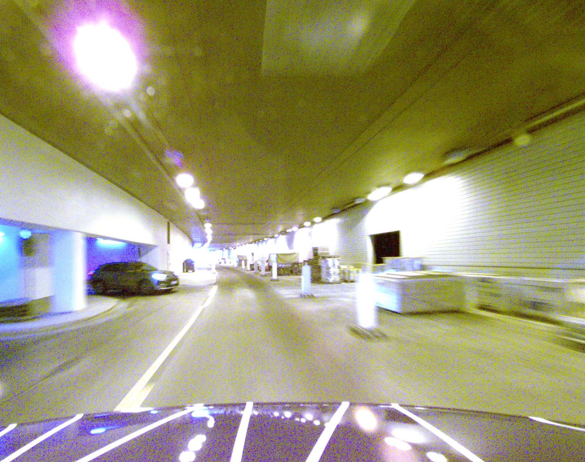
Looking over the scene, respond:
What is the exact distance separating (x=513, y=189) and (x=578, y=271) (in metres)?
2.45

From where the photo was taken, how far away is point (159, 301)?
414 inches

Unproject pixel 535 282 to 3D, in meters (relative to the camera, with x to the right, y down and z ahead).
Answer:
(5.62, 1.29, 7.60)

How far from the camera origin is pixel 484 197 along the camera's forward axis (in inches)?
364

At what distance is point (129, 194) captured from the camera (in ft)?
35.8

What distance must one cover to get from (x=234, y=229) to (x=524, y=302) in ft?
78.3

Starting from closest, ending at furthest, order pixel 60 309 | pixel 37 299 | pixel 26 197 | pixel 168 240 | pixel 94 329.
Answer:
pixel 26 197 < pixel 94 329 < pixel 60 309 < pixel 37 299 < pixel 168 240

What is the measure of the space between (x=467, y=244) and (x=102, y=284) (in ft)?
47.3

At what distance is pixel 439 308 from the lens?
7315mm

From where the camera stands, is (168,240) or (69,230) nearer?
(69,230)

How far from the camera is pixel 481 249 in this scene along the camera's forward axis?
9.23 meters

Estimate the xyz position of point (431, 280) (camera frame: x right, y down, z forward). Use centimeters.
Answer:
(320, 122, 723)

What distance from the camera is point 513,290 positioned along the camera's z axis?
724 cm

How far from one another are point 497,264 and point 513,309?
5.85ft

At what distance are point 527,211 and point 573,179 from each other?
1086mm

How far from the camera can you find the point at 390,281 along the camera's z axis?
25.2 ft

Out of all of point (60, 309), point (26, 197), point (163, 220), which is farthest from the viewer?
point (163, 220)

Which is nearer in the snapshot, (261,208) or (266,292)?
(266,292)

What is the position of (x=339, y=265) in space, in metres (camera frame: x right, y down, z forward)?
(2.34, 1.89, 15.76)

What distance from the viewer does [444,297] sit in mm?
7307

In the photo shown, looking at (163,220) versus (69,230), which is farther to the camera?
(163,220)

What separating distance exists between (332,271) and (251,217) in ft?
23.9

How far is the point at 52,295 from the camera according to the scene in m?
6.74
